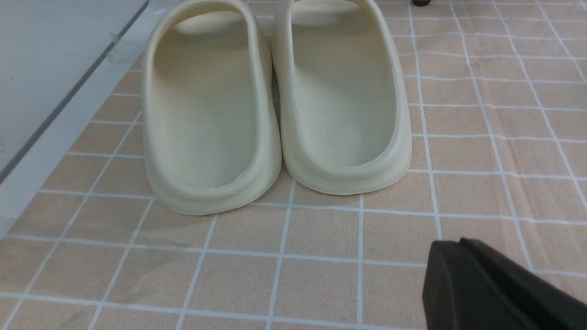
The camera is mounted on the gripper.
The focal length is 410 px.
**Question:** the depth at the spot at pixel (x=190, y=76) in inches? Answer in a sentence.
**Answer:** The camera is separated from the spot at pixel (x=190, y=76) by 14.3 inches.

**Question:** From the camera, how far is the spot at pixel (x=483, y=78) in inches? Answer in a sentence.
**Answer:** From where the picture was taken, the spot at pixel (x=483, y=78) is about 15.1 inches away.

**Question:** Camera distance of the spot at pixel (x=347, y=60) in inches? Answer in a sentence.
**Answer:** Judging by eye, the spot at pixel (x=347, y=60) is 14.6 inches from the camera.

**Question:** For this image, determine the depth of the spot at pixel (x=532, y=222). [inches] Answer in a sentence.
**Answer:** The estimated depth of the spot at pixel (x=532, y=222) from the camera is 10.4 inches.

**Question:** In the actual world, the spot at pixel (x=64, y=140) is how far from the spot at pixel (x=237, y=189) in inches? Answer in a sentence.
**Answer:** The 3D distance between the spot at pixel (x=64, y=140) and the spot at pixel (x=237, y=189) comes to 7.2 inches.

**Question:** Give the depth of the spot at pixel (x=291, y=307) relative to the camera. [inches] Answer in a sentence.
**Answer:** The z-distance from the camera to the spot at pixel (x=291, y=307) is 9.1 inches.

